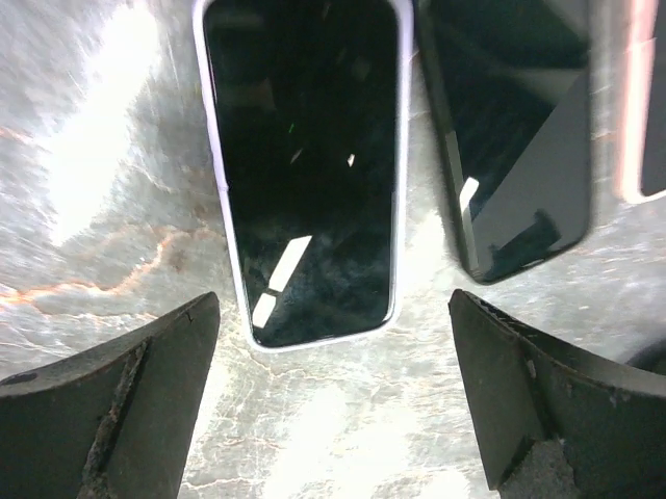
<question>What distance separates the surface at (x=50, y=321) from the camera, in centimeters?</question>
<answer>It's about 16.8 cm away.</answer>
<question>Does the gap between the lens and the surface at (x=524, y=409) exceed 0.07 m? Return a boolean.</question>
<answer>true</answer>
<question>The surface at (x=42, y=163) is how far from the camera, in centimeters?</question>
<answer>It's about 14.3 cm away.</answer>
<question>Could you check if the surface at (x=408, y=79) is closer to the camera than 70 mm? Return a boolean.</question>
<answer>false</answer>
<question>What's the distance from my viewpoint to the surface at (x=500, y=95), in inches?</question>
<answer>Approximately 6.6 in.</answer>
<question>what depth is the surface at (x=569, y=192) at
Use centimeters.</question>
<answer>Looks like 20.2 cm.</answer>
